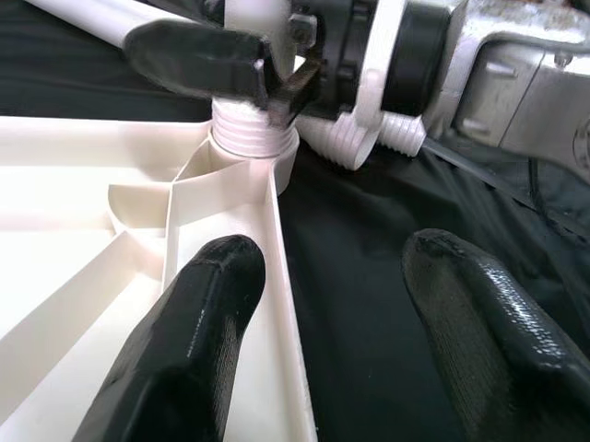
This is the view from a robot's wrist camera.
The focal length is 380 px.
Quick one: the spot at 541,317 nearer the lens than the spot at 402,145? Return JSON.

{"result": true}

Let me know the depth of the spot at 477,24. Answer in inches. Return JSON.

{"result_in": 5.4}

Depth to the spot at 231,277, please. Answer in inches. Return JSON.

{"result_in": 3.0}

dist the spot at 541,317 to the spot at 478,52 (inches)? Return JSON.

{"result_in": 4.5}

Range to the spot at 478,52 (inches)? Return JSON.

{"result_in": 5.5}

